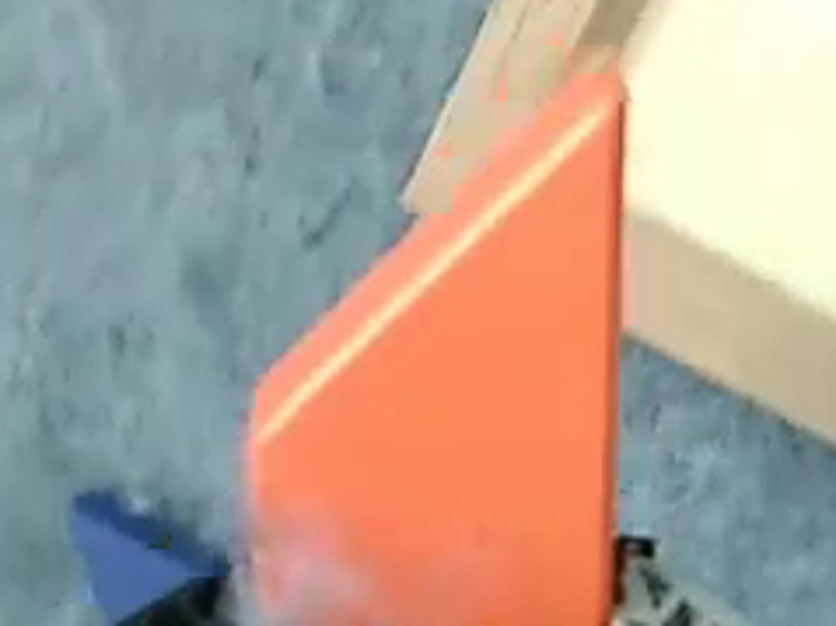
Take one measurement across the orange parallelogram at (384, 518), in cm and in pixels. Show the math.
True size ≈ 2.6 cm
Opposite edges: (255, 516), (615, 524)
Size in the image = √((615 - 255)² + (524 - 516)²) = 360 px
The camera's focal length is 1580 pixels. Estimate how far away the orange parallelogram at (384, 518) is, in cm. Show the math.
Distance = focal length · true size / size in the image = 1580 · 2.6 / 360 = 11.4 cm
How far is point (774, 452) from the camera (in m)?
0.172
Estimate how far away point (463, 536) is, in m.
0.114
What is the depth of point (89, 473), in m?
0.195
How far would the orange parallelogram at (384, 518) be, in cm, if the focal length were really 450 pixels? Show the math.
Distance = focal length · true size / size in the image = 450 · 2.6 / 360 = 3.2 cm
